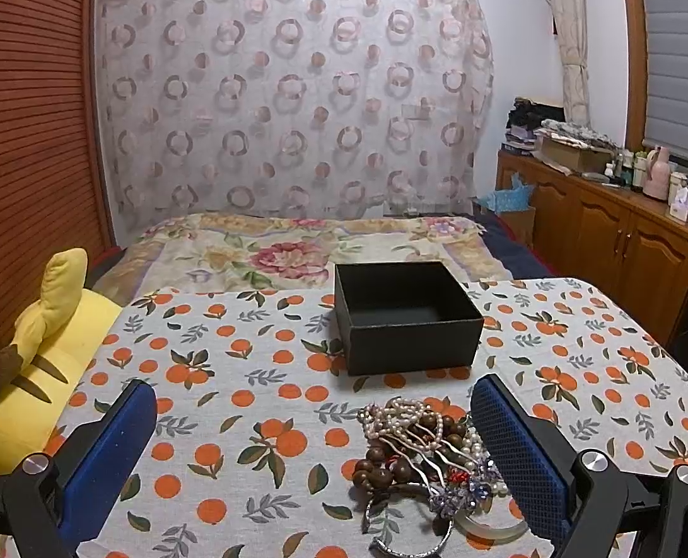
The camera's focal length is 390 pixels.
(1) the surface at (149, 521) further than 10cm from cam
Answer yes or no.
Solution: Yes
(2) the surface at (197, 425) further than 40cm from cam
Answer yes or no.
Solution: No
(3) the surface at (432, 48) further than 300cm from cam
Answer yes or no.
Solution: No
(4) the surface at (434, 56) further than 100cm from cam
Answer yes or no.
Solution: Yes
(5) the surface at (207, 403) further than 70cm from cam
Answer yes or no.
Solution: No
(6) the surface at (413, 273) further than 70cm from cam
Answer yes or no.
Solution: No
